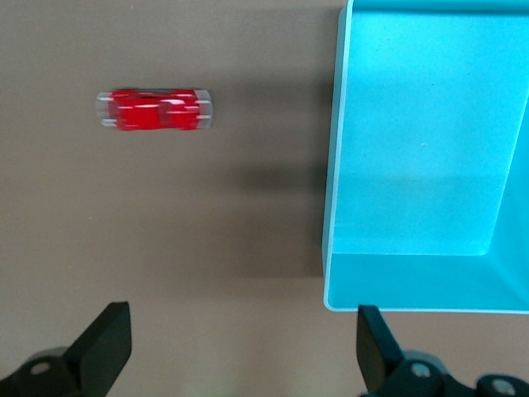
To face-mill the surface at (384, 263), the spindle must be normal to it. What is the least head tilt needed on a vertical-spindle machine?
approx. 87 degrees
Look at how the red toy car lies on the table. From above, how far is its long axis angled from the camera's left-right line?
approx. 1 degree
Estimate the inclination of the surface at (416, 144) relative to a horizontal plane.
approx. 0 degrees
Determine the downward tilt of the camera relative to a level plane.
approx. 65 degrees
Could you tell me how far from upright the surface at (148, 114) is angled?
approx. 80 degrees
